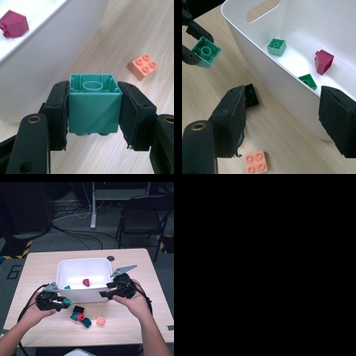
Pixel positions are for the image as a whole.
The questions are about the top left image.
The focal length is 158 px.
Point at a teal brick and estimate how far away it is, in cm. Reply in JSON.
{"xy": [93, 104], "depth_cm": 8.6}
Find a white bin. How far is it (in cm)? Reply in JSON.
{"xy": [35, 83], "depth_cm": 15.6}
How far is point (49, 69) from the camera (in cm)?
17.2
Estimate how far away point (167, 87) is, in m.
0.26
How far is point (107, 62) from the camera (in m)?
0.27
